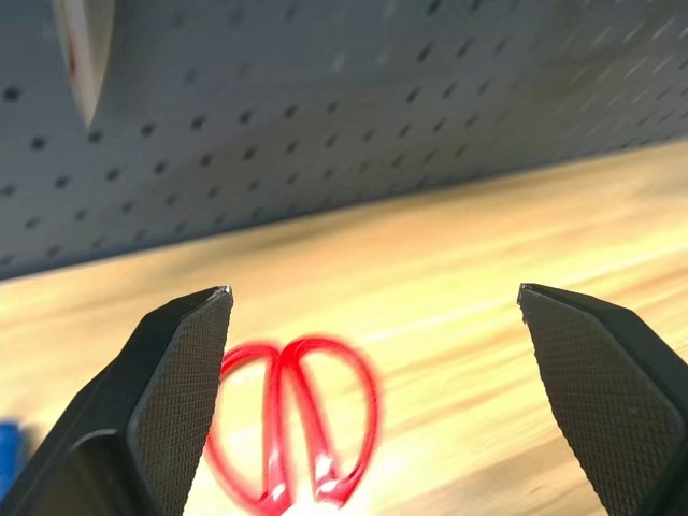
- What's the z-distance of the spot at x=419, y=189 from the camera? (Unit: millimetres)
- 302 mm
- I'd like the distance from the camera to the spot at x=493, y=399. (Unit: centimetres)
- 22.5 cm
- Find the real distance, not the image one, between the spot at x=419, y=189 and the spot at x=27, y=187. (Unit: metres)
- 0.234 m
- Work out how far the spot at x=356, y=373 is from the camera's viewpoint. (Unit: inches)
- 9.1 in
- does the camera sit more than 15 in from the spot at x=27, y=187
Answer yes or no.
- no
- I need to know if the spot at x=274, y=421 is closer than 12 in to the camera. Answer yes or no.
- yes
